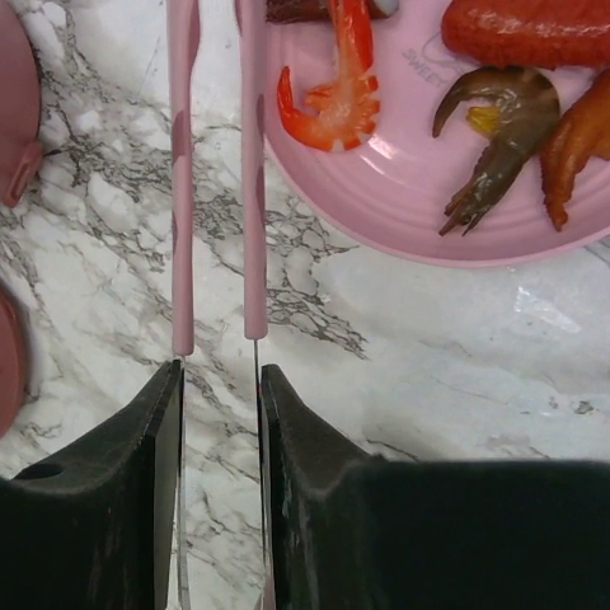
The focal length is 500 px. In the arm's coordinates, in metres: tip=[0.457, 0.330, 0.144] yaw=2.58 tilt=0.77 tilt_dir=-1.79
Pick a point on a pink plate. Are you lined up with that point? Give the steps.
Pink plate: pixel (385, 191)
Spot straight below the gripper: (309, 310)
Gap right in the image: about 0.038 m
Gap up in the image: about 0.059 m
Image right, in the arm's axes = (cos(yaw), sin(yaw)) = (cos(2.58), sin(2.58)) = (-0.846, 0.533)
Image up, in the arm's axes = (-sin(yaw), cos(yaw)) = (-0.533, -0.846)
Move = gap right * image right + gap up * image up = 0.038 * (-0.846, 0.533) + 0.059 * (-0.533, -0.846) = (-0.064, -0.030) m
Target = tip + move = (0.457, 0.330) + (-0.064, -0.030) = (0.393, 0.300) m
Distance to move = sqrt((-0.064)^2 + (-0.030)^2) = 0.071 m
Lined up (within 0.02 m)? 0.071 >= 0.02, so no
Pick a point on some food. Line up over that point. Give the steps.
Food: pixel (589, 130)
Spot straight below the gripper: (309, 310)
Gap right in the image: about 0.116 m
Gap up in the image: about 0.079 m
Image right, in the arm's axes = (cos(yaw), sin(yaw)) = (cos(2.58), sin(2.58)) = (-0.846, 0.533)
Image up, in the arm's axes = (-sin(yaw), cos(yaw)) = (-0.533, -0.846)
Move = gap right * image right + gap up * image up = 0.116 * (-0.846, 0.533) + 0.079 * (-0.533, -0.846) = (-0.140, -0.005) m
Target = tip + move = (0.457, 0.330) + (-0.140, -0.005) = (0.317, 0.325) m
Distance to move = sqrt((-0.140)^2 + (-0.005)^2) = 0.140 m
Lined up already (within 0.02 m)? 0.140 >= 0.02, so no
